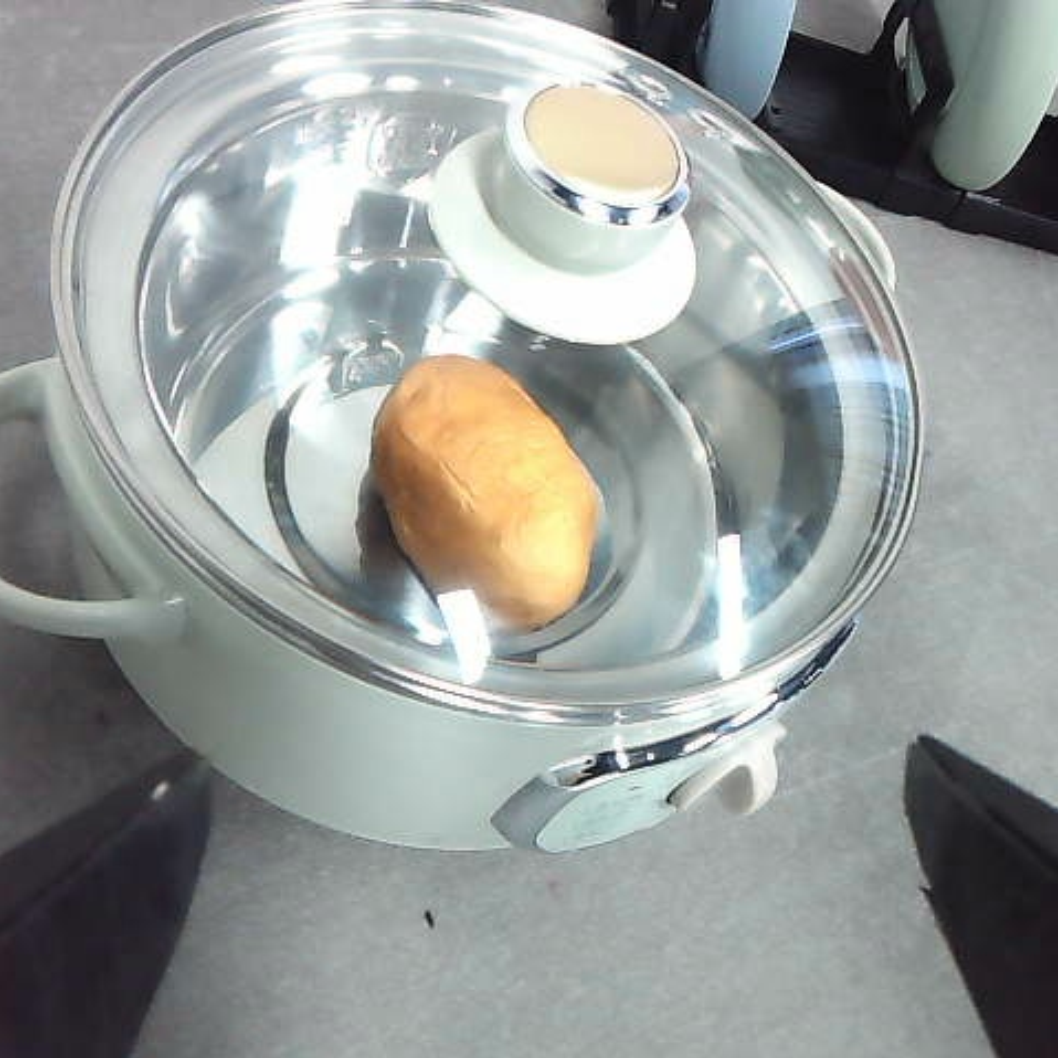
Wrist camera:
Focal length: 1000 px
**From where this photo was taken, how far away is the potato in centimeters? Format: JSON**
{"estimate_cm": 29.3}

**Looking at the picture, what's the actual width of the potato in centimeters? Format: JSON**
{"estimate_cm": 6.6}

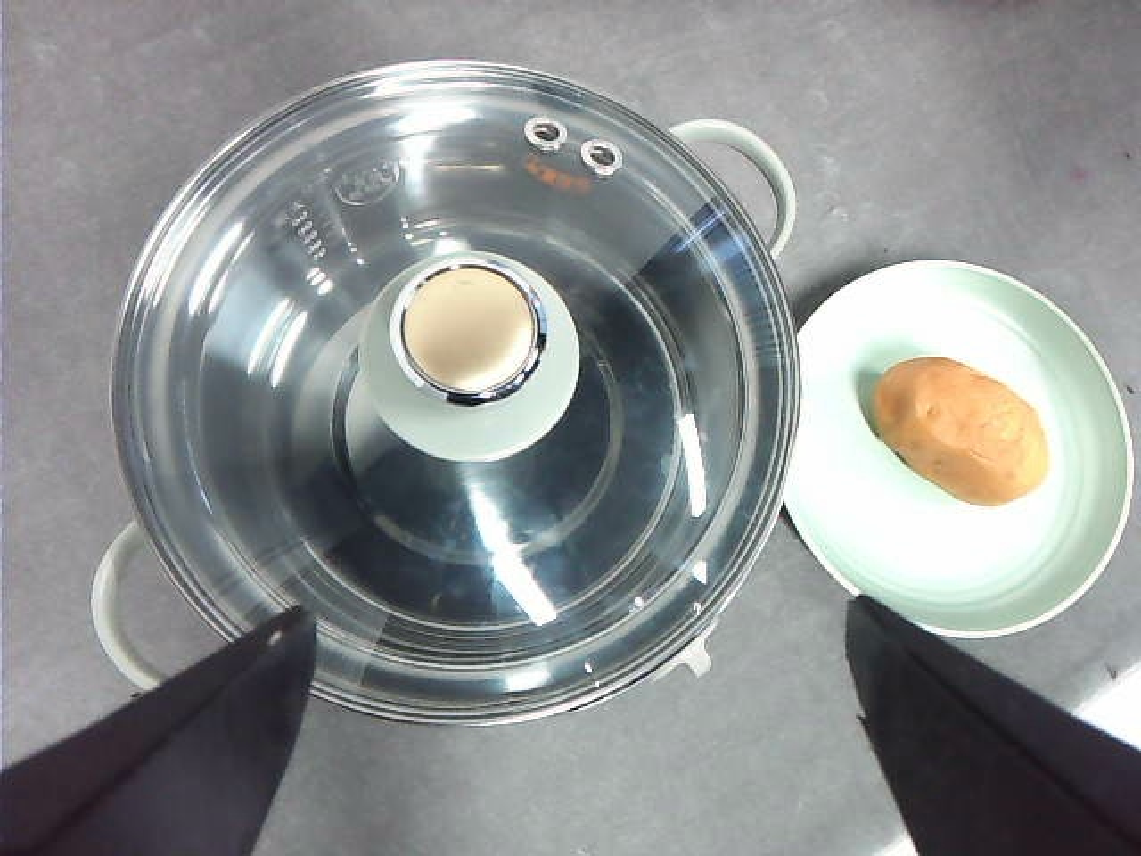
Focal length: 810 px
**From where this photo was taken, how far away is the green knob in centimeters? Format: JSON**
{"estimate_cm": 23.7}

**Looking at the picture, what's the actual width of the green knob in centimeters? Format: JSON**
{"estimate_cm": 7.0}

